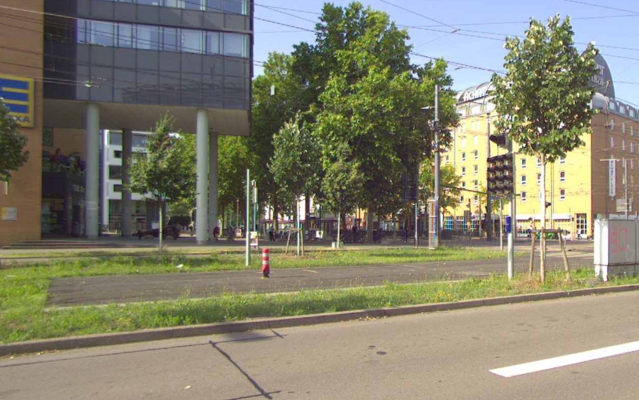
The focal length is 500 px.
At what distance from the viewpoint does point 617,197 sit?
7205 centimetres

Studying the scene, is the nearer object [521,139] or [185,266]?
[521,139]

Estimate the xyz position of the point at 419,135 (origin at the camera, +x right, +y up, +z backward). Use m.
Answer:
(9.48, 5.81, -46.58)

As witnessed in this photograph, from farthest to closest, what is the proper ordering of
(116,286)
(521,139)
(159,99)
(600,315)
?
(159,99) → (116,286) → (521,139) → (600,315)

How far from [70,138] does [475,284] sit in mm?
69142

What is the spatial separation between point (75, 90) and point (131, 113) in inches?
222

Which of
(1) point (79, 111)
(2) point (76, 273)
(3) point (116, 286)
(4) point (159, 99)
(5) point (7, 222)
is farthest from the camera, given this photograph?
(1) point (79, 111)

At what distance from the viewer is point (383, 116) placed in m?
40.6

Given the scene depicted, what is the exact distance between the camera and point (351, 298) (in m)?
8.50

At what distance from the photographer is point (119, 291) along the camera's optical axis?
38.4ft

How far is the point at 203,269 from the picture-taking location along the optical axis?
55.3ft

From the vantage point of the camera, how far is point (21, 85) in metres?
34.1

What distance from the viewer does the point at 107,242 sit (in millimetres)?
35306

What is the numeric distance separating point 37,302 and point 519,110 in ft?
33.2

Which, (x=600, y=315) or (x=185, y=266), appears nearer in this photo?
(x=600, y=315)

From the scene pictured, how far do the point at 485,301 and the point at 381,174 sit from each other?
111 ft

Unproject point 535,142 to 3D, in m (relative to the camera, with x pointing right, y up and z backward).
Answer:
(4.79, 1.23, -10.64)

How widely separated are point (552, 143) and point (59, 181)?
37716 millimetres

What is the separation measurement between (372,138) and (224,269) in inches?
951

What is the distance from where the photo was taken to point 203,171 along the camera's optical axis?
39328mm

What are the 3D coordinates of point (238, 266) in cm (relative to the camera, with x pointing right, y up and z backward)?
(-277, -224, -1789)

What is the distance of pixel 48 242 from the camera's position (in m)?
33.8
